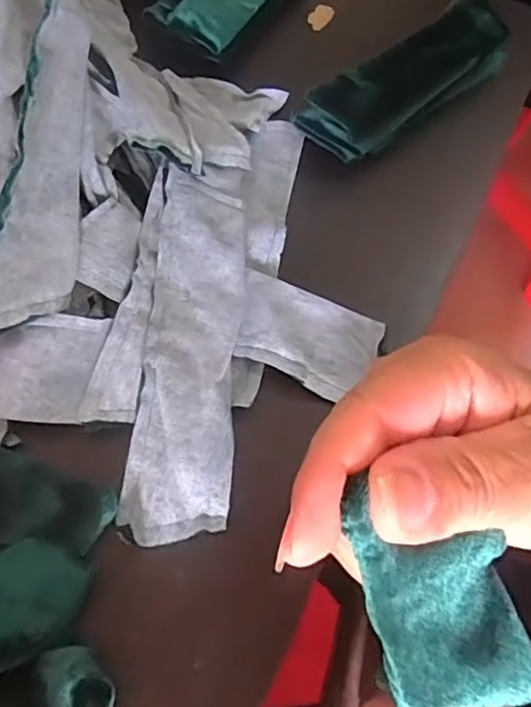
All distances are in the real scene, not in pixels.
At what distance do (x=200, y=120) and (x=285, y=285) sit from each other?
0.12m

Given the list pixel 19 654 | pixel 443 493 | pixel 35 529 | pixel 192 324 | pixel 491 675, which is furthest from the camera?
pixel 192 324

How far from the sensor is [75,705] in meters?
0.25

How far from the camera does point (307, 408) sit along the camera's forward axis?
32.7 centimetres

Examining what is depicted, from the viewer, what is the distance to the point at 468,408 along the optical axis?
0.600 ft

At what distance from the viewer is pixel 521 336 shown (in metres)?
1.38

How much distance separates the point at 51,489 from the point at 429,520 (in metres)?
0.18

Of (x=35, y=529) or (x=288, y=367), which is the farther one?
(x=288, y=367)

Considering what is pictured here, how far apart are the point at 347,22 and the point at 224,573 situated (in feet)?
1.71

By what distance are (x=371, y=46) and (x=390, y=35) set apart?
2.2cm

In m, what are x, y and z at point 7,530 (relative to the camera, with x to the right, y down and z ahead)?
(-0.116, 0.076, 0.281)

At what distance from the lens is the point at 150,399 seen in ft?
0.98

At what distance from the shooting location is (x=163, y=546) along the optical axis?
29.3 cm

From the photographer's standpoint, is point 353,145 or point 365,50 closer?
point 353,145

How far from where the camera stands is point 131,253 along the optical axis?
0.32 metres

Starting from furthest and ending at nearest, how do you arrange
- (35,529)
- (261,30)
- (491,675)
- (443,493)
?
(261,30)
(35,529)
(491,675)
(443,493)

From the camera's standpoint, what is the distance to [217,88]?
395 mm

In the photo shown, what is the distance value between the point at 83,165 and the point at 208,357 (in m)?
0.12

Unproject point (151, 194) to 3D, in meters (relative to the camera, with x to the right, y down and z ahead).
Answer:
(-0.068, -0.095, 0.343)

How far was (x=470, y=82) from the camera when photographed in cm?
42.7

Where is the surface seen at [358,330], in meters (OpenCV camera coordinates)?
(0.050, -0.015, 0.345)

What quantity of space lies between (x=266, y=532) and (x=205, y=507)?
0.100ft

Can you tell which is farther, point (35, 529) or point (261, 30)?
point (261, 30)
